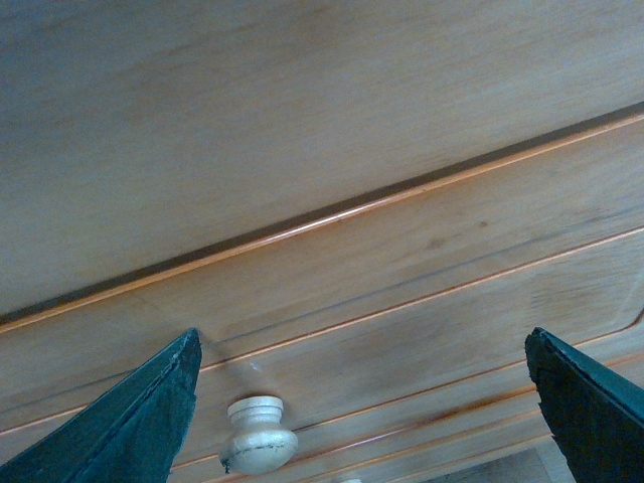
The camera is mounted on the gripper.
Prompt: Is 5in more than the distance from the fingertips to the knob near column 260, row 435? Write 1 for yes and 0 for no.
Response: 1

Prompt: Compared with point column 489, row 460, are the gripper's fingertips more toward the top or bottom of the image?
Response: top

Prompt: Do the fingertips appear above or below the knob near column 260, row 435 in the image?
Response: above

